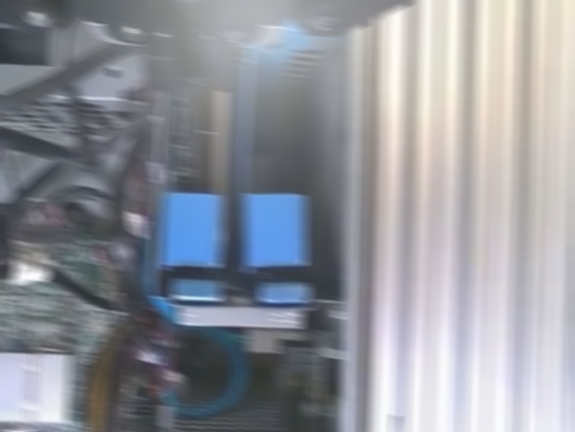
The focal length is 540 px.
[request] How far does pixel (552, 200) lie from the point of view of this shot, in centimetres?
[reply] 37.8 centimetres
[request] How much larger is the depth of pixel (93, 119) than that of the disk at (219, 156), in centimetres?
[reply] 8.4 centimetres
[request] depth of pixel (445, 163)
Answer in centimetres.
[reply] 37.0 centimetres
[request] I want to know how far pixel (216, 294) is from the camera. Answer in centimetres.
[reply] 18.7 centimetres
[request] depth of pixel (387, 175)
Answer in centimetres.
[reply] 36.5 centimetres
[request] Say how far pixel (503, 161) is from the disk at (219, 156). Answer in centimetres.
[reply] 24.2 centimetres
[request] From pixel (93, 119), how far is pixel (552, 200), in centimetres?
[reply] 30.0 centimetres
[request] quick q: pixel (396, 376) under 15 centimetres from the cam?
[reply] no
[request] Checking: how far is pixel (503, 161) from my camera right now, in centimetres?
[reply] 37.5 centimetres
